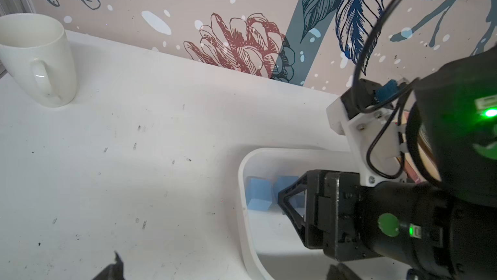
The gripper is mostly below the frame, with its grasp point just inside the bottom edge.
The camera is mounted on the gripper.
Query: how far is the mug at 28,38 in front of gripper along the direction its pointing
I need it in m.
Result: Approx. 0.277m.
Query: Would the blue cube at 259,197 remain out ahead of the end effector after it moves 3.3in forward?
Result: Yes.
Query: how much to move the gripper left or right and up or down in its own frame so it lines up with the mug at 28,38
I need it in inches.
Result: 10.8in to the left, then 3.2in up.
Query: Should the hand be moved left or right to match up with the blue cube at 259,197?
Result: Right.
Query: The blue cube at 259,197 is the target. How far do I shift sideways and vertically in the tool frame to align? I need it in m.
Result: 0.046m to the right, then 0.096m down.
